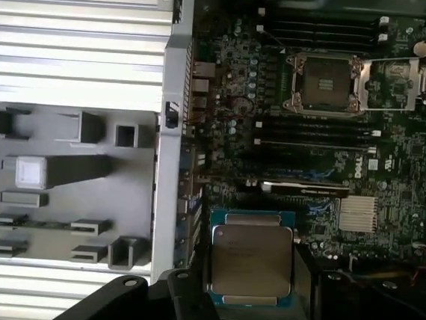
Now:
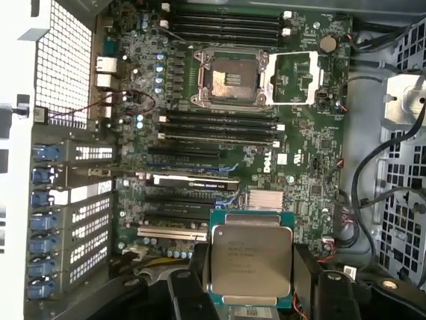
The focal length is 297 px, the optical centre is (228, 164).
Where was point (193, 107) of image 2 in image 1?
[285, 112]
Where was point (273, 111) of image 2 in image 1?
[364, 117]
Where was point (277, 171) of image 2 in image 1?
[368, 177]
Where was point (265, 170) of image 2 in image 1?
[356, 175]
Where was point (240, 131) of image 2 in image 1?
[332, 136]
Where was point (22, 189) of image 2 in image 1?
[168, 199]
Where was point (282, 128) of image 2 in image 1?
[378, 134]
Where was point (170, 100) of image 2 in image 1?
[262, 105]
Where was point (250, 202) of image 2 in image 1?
[342, 207]
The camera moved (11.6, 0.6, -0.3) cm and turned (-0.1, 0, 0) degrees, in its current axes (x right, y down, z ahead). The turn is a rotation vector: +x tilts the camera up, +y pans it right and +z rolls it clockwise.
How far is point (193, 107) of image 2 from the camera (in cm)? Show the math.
Same point in image 1: (285, 112)
Lens distortion: small
Without the rotation = (285, 112) rotated by (0.1, 0, 0) degrees = (285, 111)
Disparity in x = 285 - 193 = 92 px
Pixels from centre = 285 - 228 = 57 px
Depth = (focal length · move right - pixels from centre · move ahead) / disparity = (297 · 11.6 - 57 · (-0.3)) / 92 = (3445.2 - (-17.1)) / 92 = 3462.3 / 92 = 37.6 cm
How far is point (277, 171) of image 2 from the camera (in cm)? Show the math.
Same point in image 1: (368, 177)
Lens distortion: small
Without the rotation = (368, 177) rotated by (0.1, 0, 0) degrees = (368, 176)
Disparity in x = 368 - 277 = 91 px
Pixels from centre = 368 - 228 = 140 px
Depth = (focal length · move right - pixels from centre · move ahead) / disparity = (297 · 11.6 - 140 · (-0.3)) / 91 = (3445.2 - (-42)) / 91 = 3487.2 / 91 = 38.3 cm
